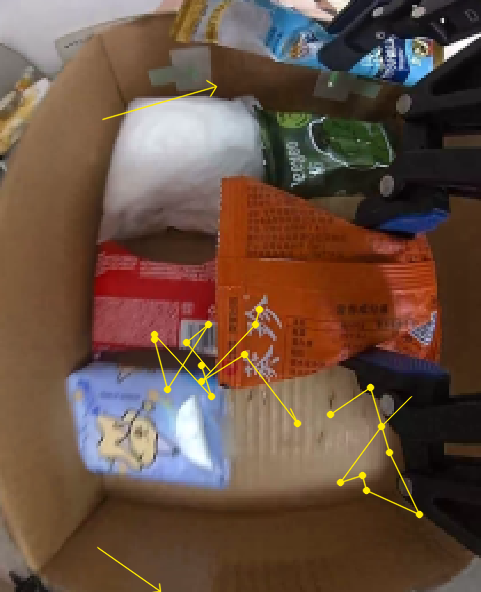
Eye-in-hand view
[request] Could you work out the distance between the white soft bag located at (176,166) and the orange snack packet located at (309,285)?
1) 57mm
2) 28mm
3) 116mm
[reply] 3)
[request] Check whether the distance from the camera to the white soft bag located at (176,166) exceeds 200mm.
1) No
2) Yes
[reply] 1)
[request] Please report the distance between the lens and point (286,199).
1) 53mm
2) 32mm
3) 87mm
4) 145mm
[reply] 3)
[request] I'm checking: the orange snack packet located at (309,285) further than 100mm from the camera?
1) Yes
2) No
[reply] 2)
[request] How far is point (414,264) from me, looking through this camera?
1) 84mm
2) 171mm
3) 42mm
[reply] 1)
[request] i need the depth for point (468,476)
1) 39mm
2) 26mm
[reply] 1)
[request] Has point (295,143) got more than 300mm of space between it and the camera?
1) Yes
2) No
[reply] 2)
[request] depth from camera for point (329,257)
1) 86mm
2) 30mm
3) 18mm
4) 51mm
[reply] 1)
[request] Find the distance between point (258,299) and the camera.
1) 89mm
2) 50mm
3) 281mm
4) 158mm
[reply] 1)
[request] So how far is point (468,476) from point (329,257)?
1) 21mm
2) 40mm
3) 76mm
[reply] 3)
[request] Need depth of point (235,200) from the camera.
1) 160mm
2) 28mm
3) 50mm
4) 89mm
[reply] 4)
